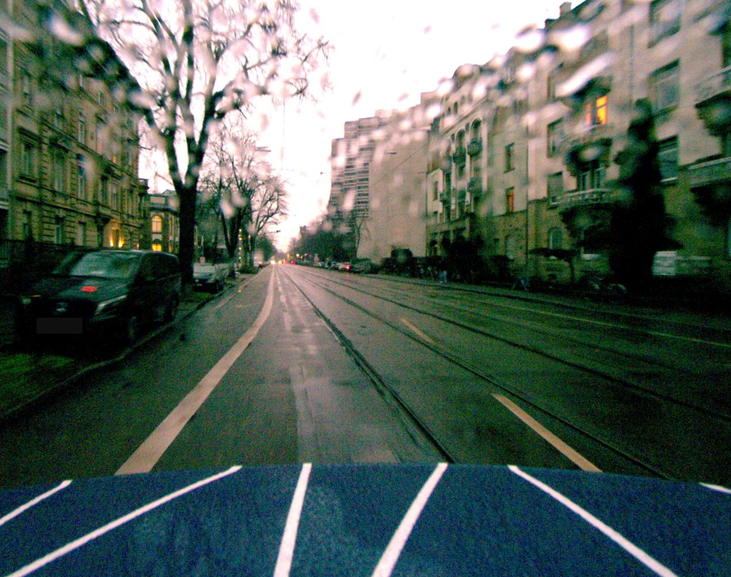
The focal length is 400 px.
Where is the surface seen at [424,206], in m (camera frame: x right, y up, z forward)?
(7.70, 11.30, 55.94)

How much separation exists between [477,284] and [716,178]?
1136 cm

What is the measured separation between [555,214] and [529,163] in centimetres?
464

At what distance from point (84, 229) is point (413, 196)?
1617 inches

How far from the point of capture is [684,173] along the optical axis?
20173mm

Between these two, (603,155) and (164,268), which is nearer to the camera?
(164,268)

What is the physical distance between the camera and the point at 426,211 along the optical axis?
55908mm

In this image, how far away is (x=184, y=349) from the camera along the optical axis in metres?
7.46

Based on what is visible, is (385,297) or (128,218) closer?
(385,297)

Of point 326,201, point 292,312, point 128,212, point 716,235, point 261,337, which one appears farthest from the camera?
point 326,201

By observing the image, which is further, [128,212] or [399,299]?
[128,212]

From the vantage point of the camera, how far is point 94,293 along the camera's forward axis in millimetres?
6537

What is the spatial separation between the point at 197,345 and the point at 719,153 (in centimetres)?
2165

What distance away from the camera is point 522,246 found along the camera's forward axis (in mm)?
31907

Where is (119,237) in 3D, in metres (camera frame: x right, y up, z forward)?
(-21.49, 4.40, 32.06)

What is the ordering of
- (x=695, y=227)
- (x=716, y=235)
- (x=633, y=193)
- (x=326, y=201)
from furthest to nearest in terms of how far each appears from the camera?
(x=326, y=201), (x=695, y=227), (x=716, y=235), (x=633, y=193)

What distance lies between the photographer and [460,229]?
3701 centimetres

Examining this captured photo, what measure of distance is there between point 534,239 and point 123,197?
3334cm

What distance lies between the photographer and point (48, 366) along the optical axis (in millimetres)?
5558

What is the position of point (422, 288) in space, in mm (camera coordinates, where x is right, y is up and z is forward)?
(3155, 61, 24173)

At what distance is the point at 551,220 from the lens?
28.9 m

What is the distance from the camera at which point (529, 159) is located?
3067 centimetres

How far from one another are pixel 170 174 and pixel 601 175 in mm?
23492
